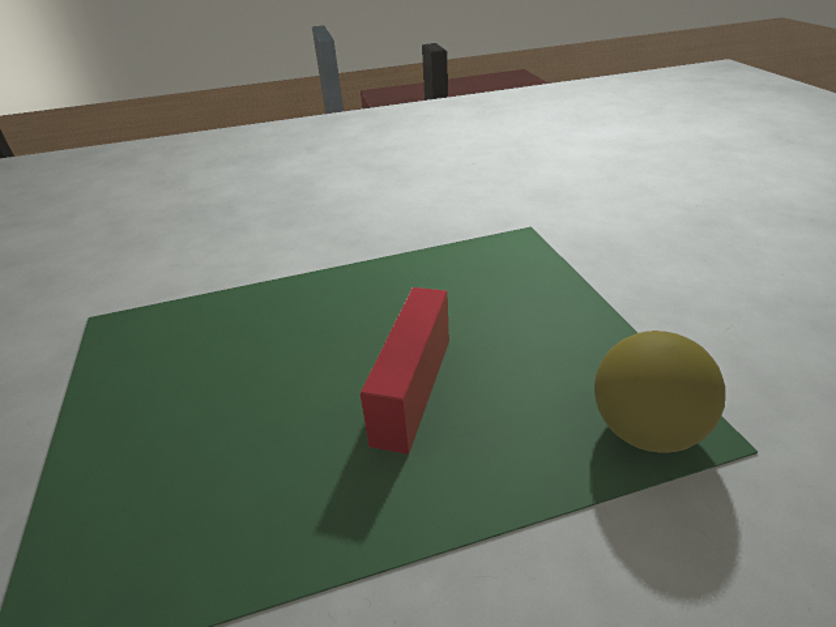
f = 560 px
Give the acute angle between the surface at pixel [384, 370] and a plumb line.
about 90 deg
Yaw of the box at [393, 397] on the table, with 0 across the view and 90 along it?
about 75 deg
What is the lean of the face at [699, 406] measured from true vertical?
about 28 deg
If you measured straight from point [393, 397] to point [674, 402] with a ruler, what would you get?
about 142 mm
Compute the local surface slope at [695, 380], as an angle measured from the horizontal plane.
about 38 deg
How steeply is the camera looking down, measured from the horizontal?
about 37 deg
